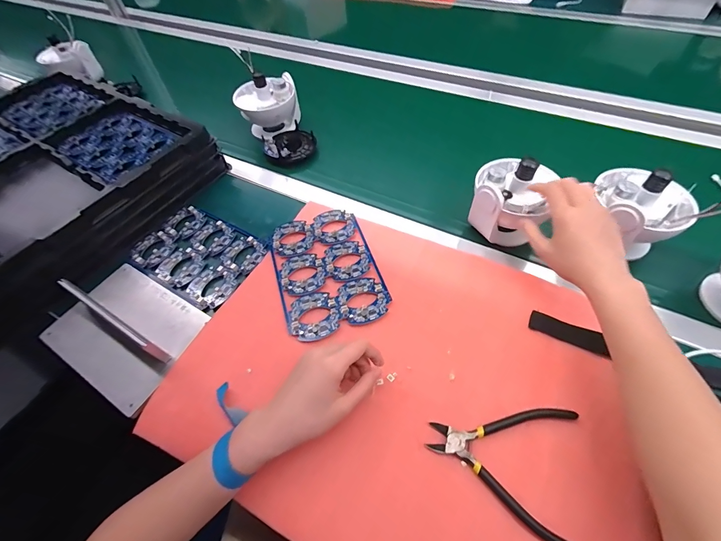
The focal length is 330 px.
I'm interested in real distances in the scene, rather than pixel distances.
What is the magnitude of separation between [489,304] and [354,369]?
19.2 cm

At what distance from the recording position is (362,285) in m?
0.45

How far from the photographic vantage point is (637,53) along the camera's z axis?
1.03 meters

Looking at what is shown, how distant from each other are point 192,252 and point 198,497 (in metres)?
0.33

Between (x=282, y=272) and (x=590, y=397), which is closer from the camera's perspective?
(x=590, y=397)

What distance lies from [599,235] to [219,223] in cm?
52.5

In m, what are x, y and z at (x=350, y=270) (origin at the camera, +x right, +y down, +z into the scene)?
(-0.015, 0.000, 0.468)

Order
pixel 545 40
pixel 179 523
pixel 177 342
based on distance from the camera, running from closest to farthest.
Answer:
pixel 179 523, pixel 177 342, pixel 545 40

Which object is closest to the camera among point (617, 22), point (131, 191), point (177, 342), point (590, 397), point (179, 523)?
point (179, 523)

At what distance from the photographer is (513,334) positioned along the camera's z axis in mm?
405

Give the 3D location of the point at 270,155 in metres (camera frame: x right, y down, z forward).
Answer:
(-0.169, -0.213, 0.621)

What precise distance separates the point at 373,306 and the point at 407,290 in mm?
51

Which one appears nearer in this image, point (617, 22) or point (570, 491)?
point (570, 491)

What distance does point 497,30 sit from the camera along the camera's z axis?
48.48 inches

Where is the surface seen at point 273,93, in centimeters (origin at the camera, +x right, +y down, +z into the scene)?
(-17.2, -35.0, 66.1)

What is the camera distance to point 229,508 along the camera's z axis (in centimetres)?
51.8

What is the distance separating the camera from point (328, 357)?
0.32m

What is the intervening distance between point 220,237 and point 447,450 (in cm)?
43.5

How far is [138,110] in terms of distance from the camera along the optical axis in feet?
2.09

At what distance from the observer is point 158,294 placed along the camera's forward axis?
0.47 meters

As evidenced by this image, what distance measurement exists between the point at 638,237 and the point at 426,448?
0.38m

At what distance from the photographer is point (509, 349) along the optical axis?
397 mm

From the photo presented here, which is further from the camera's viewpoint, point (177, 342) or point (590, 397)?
point (177, 342)
